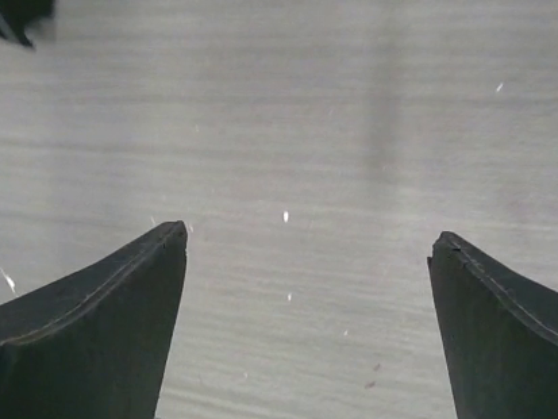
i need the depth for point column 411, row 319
approx. 37.3 centimeters
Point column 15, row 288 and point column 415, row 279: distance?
approx. 35.8 centimeters
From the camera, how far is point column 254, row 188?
approx. 39.6 centimeters
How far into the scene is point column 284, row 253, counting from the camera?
approx. 39.8 centimeters
